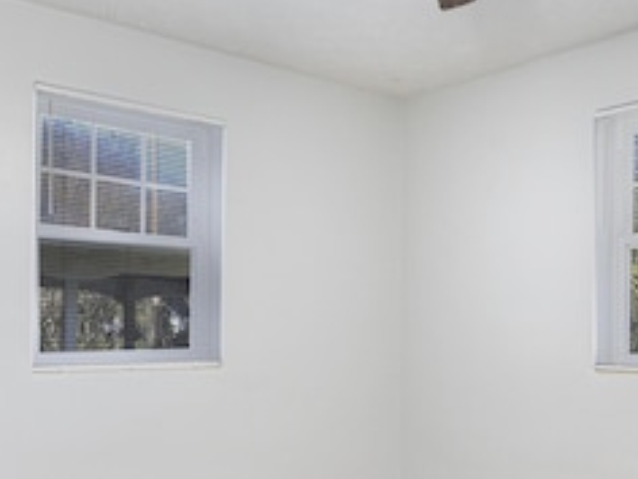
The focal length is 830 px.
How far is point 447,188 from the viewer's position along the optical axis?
454cm

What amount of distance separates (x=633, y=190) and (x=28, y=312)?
2.69 m

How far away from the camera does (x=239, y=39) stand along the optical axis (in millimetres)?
4012

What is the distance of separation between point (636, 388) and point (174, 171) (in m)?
2.39

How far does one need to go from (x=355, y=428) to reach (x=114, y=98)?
2.07 metres

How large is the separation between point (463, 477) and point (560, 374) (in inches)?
33.9

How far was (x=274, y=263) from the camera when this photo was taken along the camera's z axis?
4.30m

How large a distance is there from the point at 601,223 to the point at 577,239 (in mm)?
139

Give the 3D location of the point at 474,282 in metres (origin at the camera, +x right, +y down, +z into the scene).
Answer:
(0.83, 0.23, 4.31)

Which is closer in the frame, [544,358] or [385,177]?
[544,358]

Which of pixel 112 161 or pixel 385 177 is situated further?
pixel 385 177

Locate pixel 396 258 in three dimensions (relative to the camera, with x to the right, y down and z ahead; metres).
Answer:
(0.46, 0.12, 4.77)

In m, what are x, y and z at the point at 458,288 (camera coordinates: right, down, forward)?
(0.76, 0.27, 4.41)

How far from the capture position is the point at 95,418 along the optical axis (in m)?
3.68

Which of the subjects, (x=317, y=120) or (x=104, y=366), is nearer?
(x=104, y=366)

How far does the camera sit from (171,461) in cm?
385

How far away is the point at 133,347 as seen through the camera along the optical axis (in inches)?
155

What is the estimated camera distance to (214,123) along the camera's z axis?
4.18m

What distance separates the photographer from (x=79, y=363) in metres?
3.73

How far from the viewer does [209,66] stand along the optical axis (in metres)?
4.18

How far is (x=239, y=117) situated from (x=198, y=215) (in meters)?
0.52
